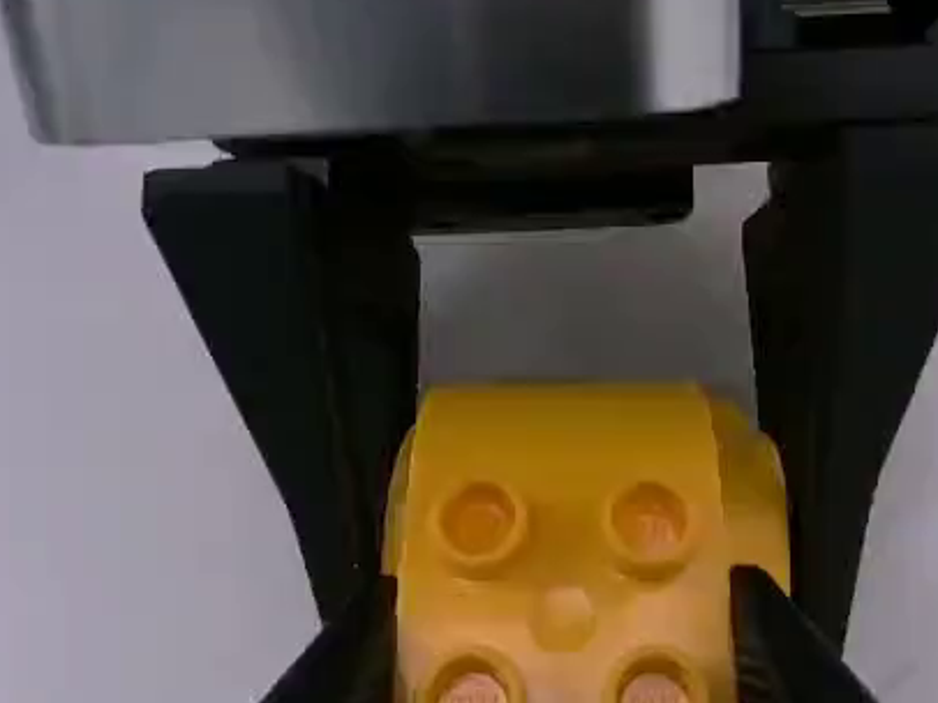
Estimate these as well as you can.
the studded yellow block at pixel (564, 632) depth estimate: 3 in
